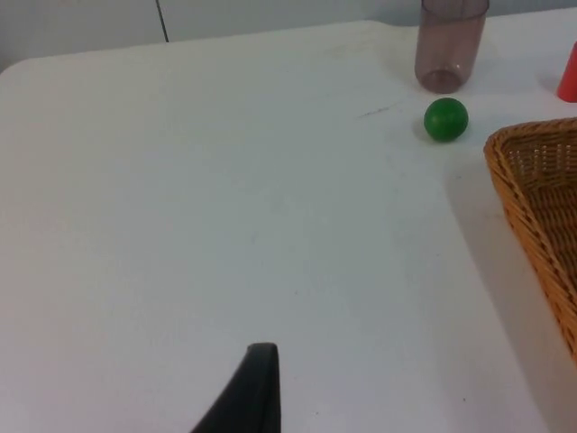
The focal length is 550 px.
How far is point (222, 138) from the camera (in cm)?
63.4
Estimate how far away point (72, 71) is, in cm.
74.9
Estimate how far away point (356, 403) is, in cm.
41.3
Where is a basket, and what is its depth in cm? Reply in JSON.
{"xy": [532, 157], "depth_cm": 52.2}
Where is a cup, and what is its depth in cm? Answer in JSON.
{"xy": [452, 23], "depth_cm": 58.8}
